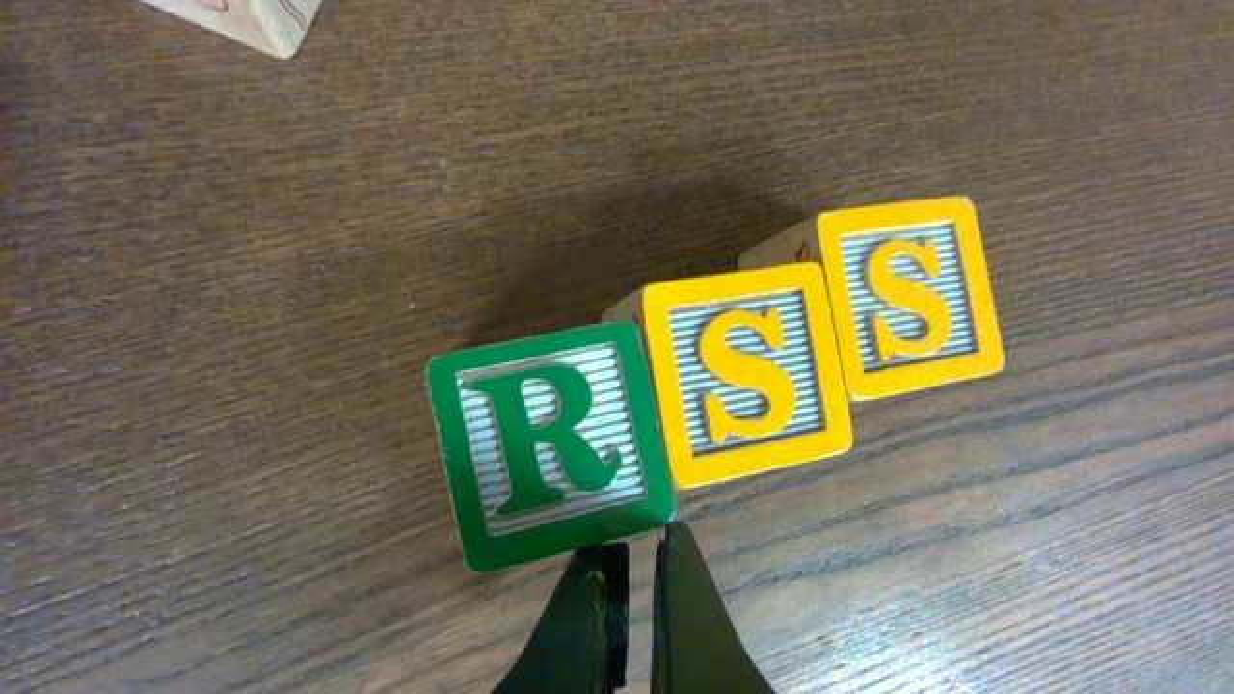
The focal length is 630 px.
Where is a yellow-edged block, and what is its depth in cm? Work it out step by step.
Position in the image: (735, 326)
Edges: (708, 275), (752, 473)
Size in pixels = √((752 − 708)² + (473 − 275)²) = 203 px
True size ≈ 3.0 cm
Distance from the camera = focal length × true size / size in pixels = 630 × 3.0 / 203 = 9.3 cm
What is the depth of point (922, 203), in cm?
10.3
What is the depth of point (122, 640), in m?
0.100
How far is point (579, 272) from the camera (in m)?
0.121
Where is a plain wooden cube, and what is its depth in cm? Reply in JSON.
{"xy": [280, 27], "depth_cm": 10.6}
